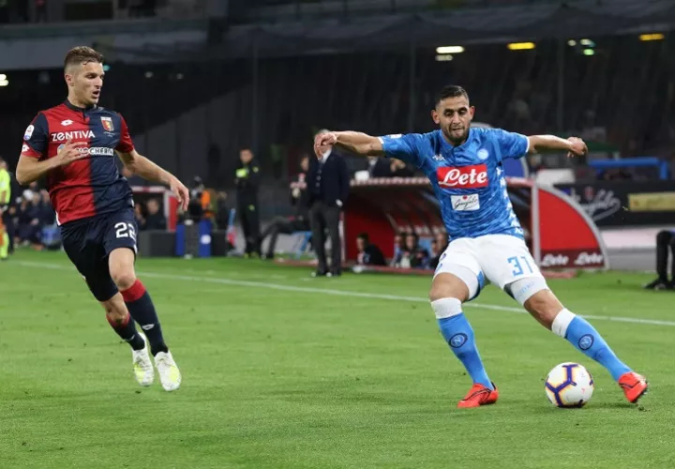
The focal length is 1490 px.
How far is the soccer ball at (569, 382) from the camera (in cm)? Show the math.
Edge pixels: (544, 385), (594, 385)
Actual size: about 29.2 cm
Size in the image = 594 - 544 = 50 px
Distance = focal length * actual size / size in the image = 1490 * 29.2 / 50 = 870.2 cm
